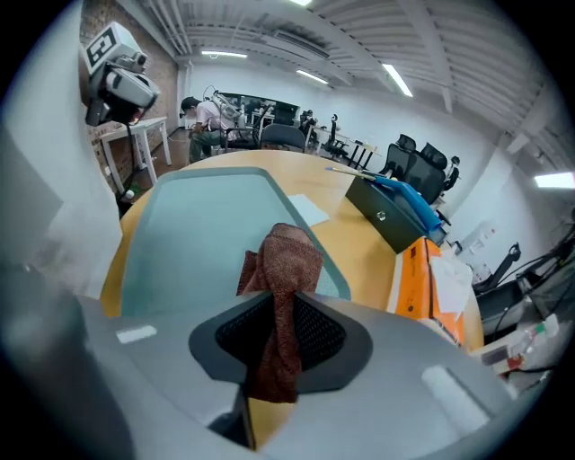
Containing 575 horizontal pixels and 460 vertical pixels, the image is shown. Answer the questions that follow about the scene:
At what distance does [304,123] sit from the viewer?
11.805 feet

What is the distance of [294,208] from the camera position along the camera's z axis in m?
0.233

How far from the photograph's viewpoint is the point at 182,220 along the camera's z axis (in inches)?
6.92

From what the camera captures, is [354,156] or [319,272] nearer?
[319,272]

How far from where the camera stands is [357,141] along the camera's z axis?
3.007 meters

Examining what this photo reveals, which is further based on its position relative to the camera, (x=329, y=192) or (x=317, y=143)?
(x=317, y=143)

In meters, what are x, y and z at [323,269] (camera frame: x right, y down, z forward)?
(0.052, 0.060, 0.173)

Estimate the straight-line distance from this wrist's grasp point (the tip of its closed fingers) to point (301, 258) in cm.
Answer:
3.4

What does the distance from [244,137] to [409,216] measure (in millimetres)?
1972

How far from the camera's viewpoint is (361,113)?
307.1 centimetres

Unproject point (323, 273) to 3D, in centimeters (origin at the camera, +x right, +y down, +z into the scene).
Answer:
(5.1, 6.4, 16.9)

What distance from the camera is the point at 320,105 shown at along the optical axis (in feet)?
12.506

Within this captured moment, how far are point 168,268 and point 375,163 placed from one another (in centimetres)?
464.0

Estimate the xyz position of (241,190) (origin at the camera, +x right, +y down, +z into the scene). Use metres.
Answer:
(-0.089, -0.071, 0.262)

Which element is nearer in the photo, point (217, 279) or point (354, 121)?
point (217, 279)

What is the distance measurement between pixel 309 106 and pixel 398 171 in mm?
4388

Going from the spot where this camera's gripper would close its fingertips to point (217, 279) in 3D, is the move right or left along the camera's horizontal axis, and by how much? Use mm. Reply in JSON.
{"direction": "left", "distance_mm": 67}

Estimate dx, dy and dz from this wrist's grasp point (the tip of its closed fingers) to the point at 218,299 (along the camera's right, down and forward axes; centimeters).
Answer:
(-6.1, 2.3, 1.3)

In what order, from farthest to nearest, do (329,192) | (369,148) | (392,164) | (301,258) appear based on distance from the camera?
(369,148) > (392,164) > (329,192) > (301,258)

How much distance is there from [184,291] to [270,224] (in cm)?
14.7

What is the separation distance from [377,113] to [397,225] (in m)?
4.722

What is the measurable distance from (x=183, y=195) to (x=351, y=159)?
4.215m

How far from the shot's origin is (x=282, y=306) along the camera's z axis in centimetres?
10.0

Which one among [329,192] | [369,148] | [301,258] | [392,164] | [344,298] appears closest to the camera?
[301,258]

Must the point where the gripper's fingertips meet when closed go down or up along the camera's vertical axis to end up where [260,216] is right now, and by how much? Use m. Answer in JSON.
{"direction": "up", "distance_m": 0.067}

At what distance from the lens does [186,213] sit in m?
0.187

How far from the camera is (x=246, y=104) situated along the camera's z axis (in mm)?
3554
